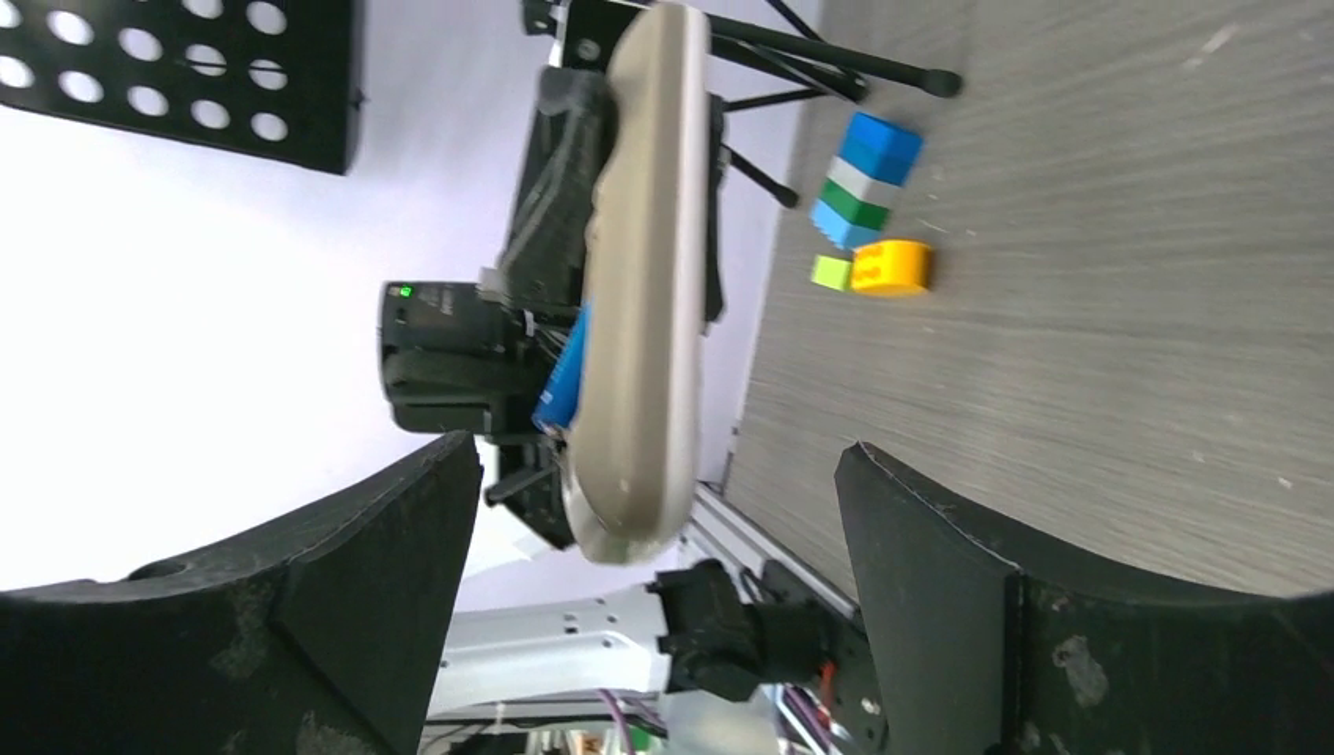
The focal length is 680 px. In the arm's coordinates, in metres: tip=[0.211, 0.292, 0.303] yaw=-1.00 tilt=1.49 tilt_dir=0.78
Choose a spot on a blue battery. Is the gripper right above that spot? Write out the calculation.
Blue battery: at (563, 365)
Where the gripper would land: right of the picture
Error right in the picture ≈ -0.005 m
Error up in the picture ≈ 0.021 m
Picture right, in the arm's axes = (cos(yaw), sin(yaw)) = (cos(-1.00), sin(-1.00)) = (0.540, -0.841)
Picture up, in the arm's axes = (-sin(yaw), cos(yaw)) = (0.841, 0.540)
Move = error right × picture right + error up × picture up = -0.005 × (0.540, -0.841) + 0.021 × (0.841, 0.540) = (0.015, 0.016) m
New position = tip + move = (0.211, 0.292) + (0.015, 0.016) = (0.226, 0.308) m
Length of the move = √(0.015² + 0.016²) = 0.022 m
Lined up (within 0.02 m)? 0.022 ≥ 0.02, so no
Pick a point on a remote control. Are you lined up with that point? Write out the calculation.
Remote control: at (639, 285)
Where the gripper would land: right of the picture
Error right in the picture ≈ 0.027 m (as if seen from straight overhead; perspective puts the point's pixel left of the landing spot)
Error up in the picture ≈ 0.024 m
Picture right, in the arm's axes = (cos(yaw), sin(yaw)) = (cos(-1.00), sin(-1.00)) = (0.540, -0.841)
Picture up, in the arm's axes = (-sin(yaw), cos(yaw)) = (0.841, 0.540)
Move = error right × picture right + error up × picture up = 0.027 × (0.540, -0.841) + 0.024 × (0.841, 0.540) = (0.035, -0.010) m
New position = tip + move = (0.211, 0.292) + (0.035, -0.010) = (0.246, 0.282) m
Length of the move = √(0.035² + (-0.010)²) = 0.036 m
Lined up (within 0.02 m)? 0.036 ≥ 0.02, so no
